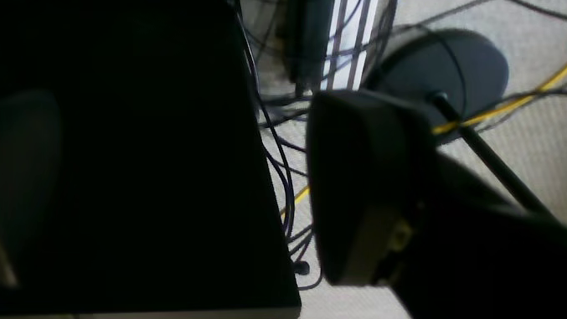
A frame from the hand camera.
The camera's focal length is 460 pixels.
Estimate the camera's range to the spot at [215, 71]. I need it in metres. 0.457
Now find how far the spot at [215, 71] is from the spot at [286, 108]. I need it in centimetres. 31.7
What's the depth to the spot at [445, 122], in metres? 0.793
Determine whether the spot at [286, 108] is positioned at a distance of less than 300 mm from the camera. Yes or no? No
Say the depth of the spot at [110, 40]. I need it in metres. 0.482
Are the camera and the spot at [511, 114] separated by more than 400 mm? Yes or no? Yes
